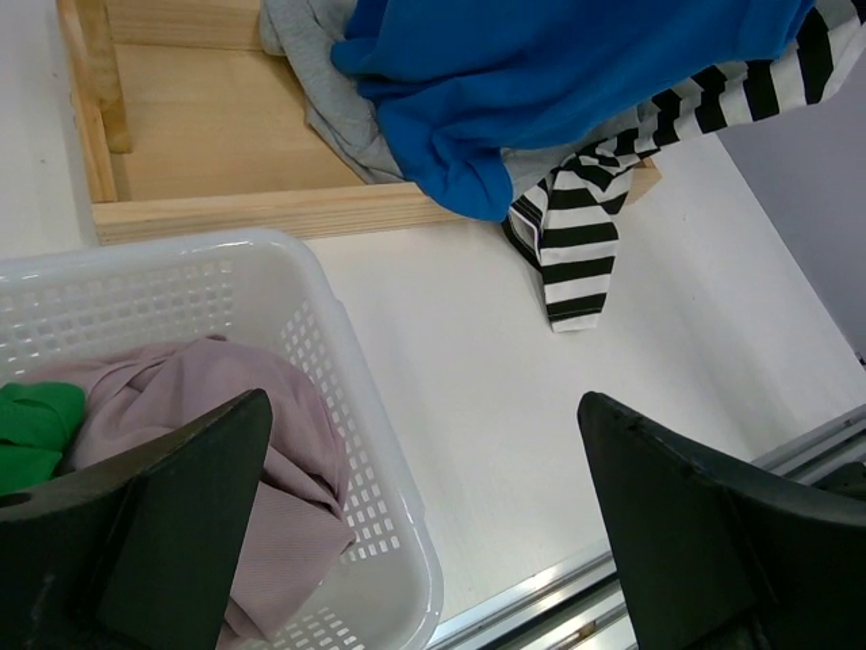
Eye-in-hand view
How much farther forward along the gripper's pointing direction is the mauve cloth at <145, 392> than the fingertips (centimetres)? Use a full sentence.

Along where the gripper points, the separation between its tips and the mauve cloth at <145, 392> is 8.4 cm.

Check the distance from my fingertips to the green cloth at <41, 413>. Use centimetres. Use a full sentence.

Measured at the fingertips, my distance to the green cloth at <41, 413> is 23.8 cm.

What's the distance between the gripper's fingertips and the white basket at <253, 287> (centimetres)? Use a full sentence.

From the end effector fingertips to the white basket at <253, 287> it is 24.2 cm.

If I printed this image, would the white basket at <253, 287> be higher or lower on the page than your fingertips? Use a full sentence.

The white basket at <253, 287> is higher in the image.

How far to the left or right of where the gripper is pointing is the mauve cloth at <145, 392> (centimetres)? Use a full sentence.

The left/right displacement of the mauve cloth at <145, 392> relative to the tool tip is 16.4 cm to the left.

